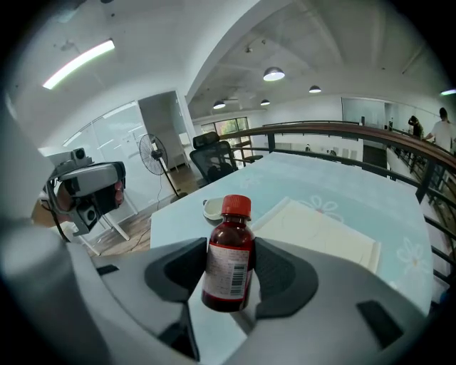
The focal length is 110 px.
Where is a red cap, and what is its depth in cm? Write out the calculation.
Location: (235, 204)
Edge pixels: (223, 203), (250, 206)
Span in pixels = sqrt((250 - 223)^2 + (206 - 203)^2) = 27 px
True span: about 2.5 cm
Depth = focal length * true span / span in pixels = 110 * 2.5 / 27 = 10.2 cm
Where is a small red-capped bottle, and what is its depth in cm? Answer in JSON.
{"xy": [230, 250], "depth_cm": 7.9}
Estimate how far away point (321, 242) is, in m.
0.154
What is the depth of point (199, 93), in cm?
400.1
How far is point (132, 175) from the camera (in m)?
1.942
